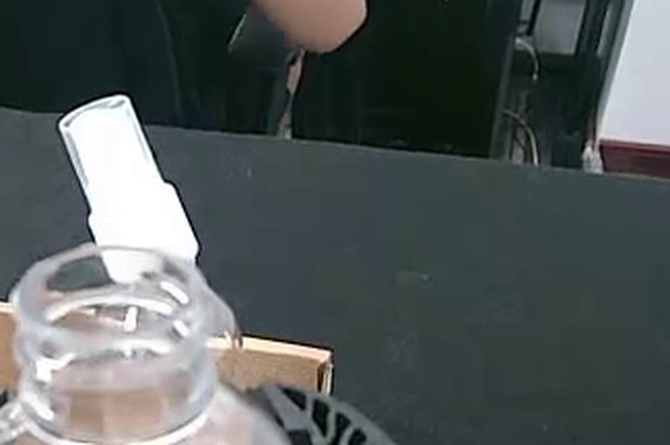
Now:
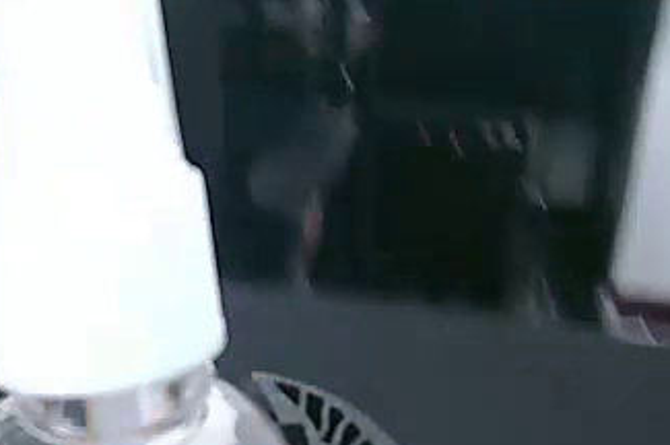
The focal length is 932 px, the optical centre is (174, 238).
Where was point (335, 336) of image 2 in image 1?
[317, 185]
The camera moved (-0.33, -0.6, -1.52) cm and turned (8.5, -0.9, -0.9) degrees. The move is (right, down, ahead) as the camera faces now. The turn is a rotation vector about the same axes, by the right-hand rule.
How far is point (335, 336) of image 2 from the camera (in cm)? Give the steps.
Match in image 1: (317, 185)
Lens distortion: small
Without the rotation = (317, 185) rotated by (-8.5, 0.9, 0.9) degrees = (332, 326)
Disparity in y = 326 - 336 = -10 px
Pixels from centre = 326 - 238 = 88 px
Depth = (focal length * move down - pixels from centre * move ahead) / disparity = (932 * (-0.6) - 88 * (-1.52)) / (-10) = (-559.2 - (-133.76)) / (-10) = -425.44 / (-10) = 42.5 cm
